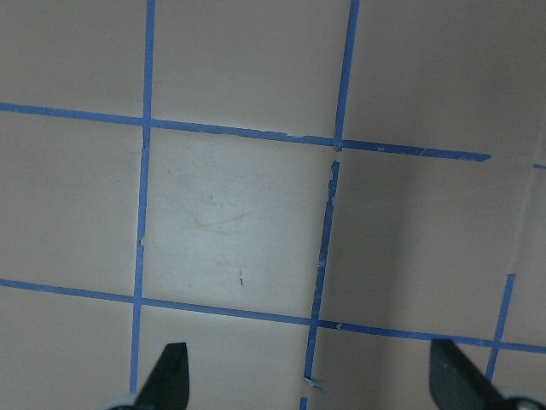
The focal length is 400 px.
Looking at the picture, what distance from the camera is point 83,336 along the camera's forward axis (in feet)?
1.81

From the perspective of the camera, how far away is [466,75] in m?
0.46

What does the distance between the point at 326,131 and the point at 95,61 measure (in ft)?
0.94

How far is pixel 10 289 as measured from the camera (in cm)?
54.2

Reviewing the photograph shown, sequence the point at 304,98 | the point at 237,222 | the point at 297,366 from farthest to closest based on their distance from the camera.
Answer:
the point at 297,366 → the point at 237,222 → the point at 304,98

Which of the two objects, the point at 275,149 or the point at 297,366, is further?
the point at 297,366

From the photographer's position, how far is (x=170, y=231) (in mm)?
515

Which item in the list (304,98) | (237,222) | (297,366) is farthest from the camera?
(297,366)

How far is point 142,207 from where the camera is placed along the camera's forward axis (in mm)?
510

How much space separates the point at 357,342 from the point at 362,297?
0.212 ft

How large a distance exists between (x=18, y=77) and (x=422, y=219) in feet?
1.72

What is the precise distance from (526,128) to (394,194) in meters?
0.17

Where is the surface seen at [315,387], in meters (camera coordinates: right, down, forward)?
(0.049, 0.252, 0.550)

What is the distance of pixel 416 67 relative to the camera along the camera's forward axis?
46.0 centimetres

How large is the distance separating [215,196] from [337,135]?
16.9 cm

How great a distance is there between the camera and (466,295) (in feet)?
1.69

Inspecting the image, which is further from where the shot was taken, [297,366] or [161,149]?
[297,366]

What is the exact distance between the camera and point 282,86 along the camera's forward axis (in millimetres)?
471

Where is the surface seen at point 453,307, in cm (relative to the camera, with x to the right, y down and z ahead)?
(22.6, 13.4, 51.9)

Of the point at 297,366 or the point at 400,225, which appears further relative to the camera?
the point at 297,366

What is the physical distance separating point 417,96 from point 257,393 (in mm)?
444

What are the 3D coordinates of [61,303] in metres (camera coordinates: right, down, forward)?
(-0.297, 0.135, 0.542)

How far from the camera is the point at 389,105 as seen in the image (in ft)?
1.54
